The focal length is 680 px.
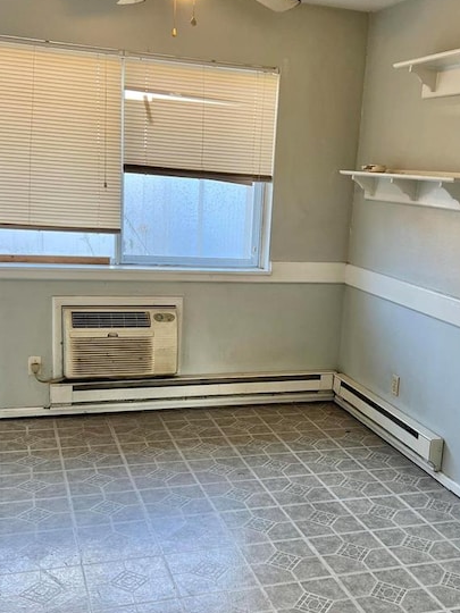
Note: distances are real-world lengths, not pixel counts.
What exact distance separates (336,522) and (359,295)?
176 centimetres

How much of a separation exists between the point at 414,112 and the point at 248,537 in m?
2.38

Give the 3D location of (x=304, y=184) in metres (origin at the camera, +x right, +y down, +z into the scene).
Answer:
(0.47, -0.77, 4.30)

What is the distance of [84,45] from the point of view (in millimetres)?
3762

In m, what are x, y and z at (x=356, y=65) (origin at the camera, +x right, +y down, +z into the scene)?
(0.78, -1.49, 4.23)

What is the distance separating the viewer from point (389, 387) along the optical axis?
3.95 m

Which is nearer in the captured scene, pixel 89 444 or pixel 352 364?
pixel 89 444

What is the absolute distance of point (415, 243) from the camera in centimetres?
363

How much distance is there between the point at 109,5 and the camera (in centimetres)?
377

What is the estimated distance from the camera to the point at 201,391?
4.23 metres

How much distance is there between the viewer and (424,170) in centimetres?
355

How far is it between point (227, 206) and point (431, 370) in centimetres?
162

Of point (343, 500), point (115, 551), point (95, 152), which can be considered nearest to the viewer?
point (115, 551)

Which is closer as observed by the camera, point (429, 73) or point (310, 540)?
point (310, 540)

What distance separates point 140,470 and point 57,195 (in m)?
1.59

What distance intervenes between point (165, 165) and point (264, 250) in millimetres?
816

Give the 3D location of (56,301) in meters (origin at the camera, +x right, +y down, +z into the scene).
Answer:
(-0.98, -0.03, 3.93)

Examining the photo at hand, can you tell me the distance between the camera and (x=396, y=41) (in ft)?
12.7

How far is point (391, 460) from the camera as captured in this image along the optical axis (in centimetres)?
359

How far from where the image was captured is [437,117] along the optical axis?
3.44m

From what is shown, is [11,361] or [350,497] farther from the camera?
[11,361]

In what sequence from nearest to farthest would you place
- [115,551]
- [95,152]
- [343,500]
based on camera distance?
[115,551] < [343,500] < [95,152]

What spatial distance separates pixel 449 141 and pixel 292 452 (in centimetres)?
180
